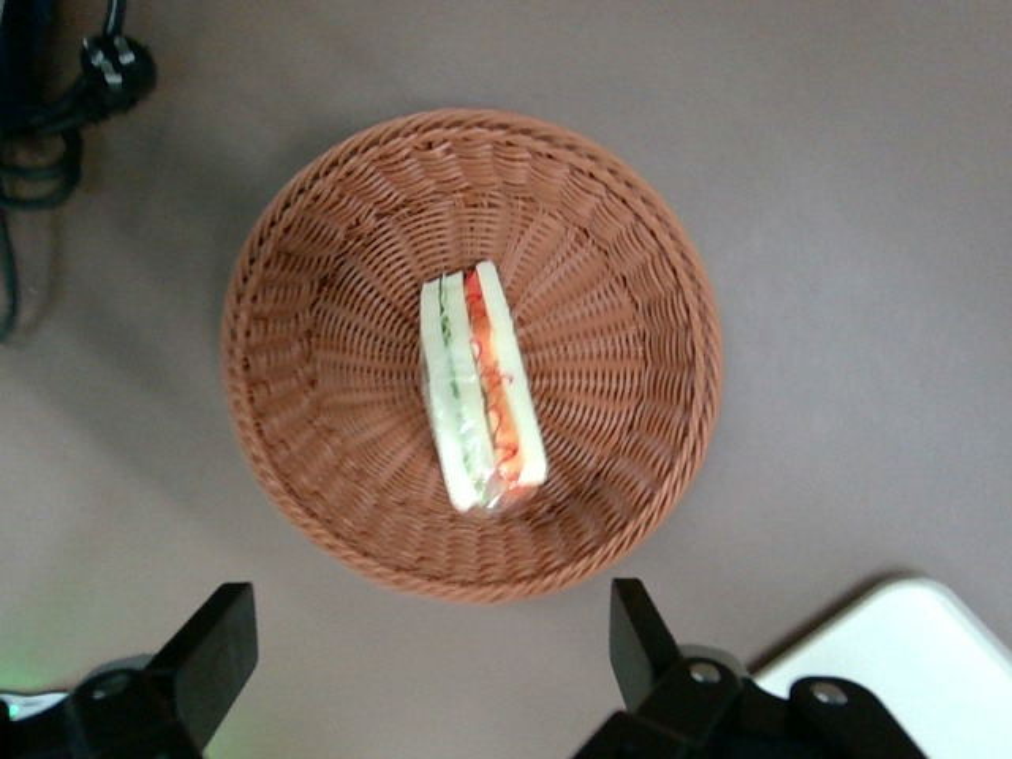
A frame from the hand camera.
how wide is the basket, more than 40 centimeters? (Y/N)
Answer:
N
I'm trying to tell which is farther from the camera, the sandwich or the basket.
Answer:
The basket
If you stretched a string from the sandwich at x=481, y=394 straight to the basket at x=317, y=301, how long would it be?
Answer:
15.0 centimeters
